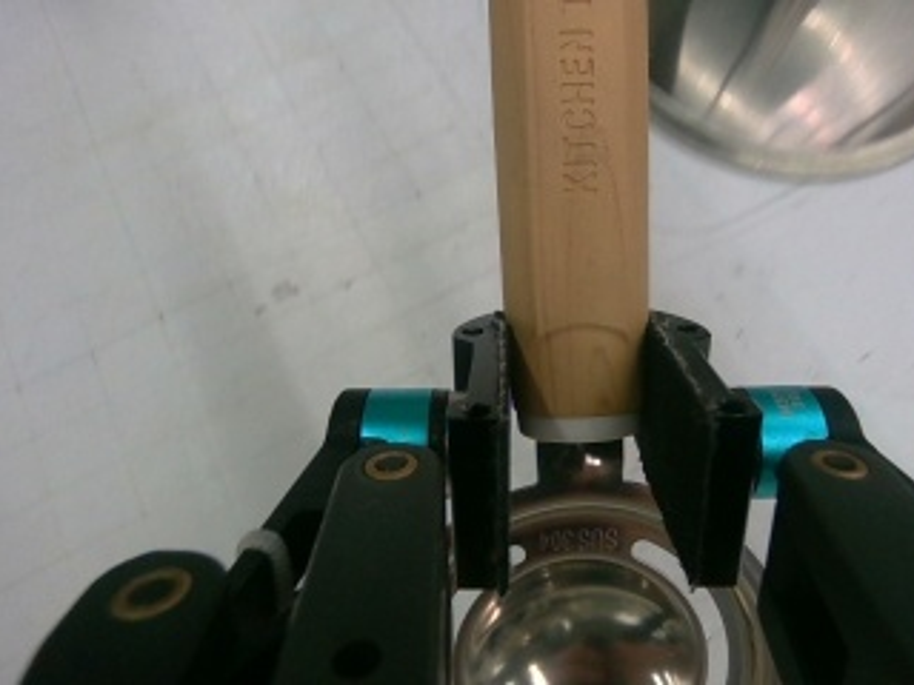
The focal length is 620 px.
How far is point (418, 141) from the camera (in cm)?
22.2
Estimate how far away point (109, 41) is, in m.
0.245
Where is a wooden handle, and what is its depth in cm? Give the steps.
Location: (566, 44)
Opposite edges: (501, 221), (646, 221)
Apparent size = 646 - 501 = 145 px
True size ~ 2.3 cm
Depth = focal length * true size / apparent size = 620 * 2.3 / 145 = 9.8 cm
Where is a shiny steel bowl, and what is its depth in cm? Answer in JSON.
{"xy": [815, 89], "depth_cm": 22.1}
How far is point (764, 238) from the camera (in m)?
0.207
